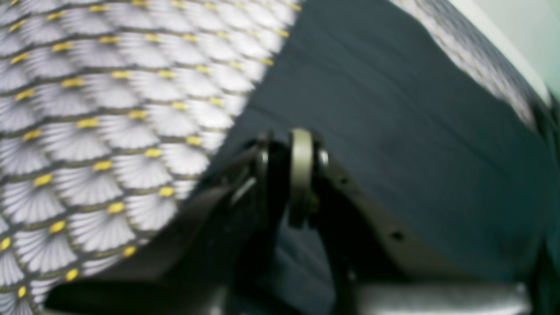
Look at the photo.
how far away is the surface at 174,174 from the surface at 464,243 29.4 centimeters
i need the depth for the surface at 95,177 13.9 centimeters
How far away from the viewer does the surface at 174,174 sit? 15.7 centimeters
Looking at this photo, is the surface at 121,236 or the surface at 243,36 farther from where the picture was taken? the surface at 243,36
